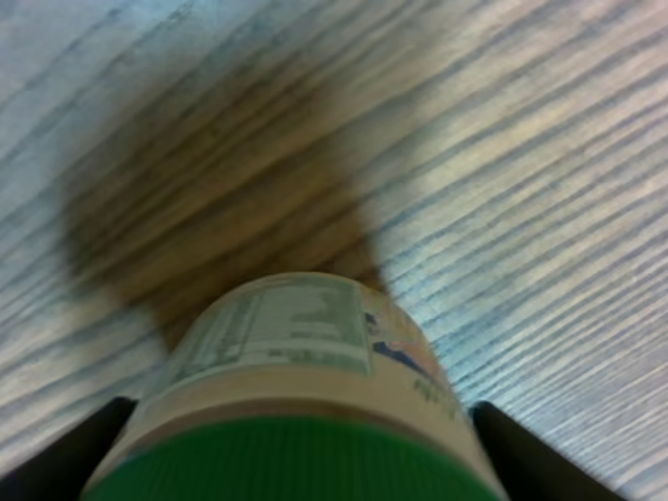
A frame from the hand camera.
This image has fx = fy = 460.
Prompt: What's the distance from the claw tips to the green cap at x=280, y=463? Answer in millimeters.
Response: about 40 millimeters

